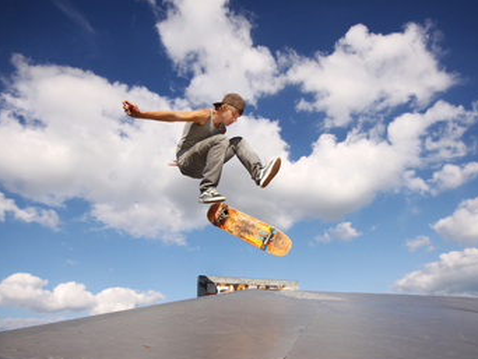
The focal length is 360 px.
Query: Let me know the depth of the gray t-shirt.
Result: 9.3 ft
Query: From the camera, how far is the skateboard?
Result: 11.6 ft
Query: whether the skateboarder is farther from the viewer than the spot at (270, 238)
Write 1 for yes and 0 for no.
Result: 0
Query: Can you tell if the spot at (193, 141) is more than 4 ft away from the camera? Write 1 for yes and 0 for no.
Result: 1
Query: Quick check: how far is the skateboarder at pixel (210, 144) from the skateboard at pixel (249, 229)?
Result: 3.5 ft
